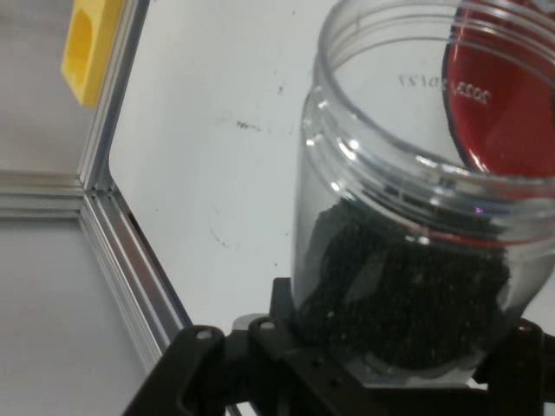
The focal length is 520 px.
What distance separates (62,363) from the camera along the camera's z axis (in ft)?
2.280

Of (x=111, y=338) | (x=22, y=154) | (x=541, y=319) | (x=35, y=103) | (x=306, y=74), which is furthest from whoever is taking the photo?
(x=35, y=103)

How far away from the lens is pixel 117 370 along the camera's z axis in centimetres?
72.0

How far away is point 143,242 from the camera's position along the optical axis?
2.871 feet

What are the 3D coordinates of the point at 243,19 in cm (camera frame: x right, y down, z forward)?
(-3.2, -17.8, 49.7)

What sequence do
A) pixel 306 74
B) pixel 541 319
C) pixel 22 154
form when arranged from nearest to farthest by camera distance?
1. pixel 541 319
2. pixel 306 74
3. pixel 22 154

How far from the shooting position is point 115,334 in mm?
766

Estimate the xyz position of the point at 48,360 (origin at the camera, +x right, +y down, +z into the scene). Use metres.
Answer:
(-0.299, 0.199, 0.690)

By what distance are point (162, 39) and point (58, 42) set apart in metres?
1.123

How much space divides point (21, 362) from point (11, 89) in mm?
793

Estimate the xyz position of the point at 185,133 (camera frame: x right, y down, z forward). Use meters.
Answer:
(-0.102, -0.083, 0.581)

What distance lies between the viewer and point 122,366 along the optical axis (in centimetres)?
72.8

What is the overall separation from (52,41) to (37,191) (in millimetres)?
872

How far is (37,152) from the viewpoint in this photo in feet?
3.540

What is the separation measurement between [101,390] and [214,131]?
0.387m

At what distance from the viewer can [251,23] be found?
0.487 meters

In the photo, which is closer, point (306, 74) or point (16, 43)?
point (306, 74)

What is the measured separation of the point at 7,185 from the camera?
33.91 inches

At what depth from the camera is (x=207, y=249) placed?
54.0 centimetres

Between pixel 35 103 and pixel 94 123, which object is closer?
pixel 94 123

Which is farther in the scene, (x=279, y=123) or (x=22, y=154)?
(x=22, y=154)

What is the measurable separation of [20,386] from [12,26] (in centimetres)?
123.7

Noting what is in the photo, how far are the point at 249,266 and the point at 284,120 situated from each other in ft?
0.452
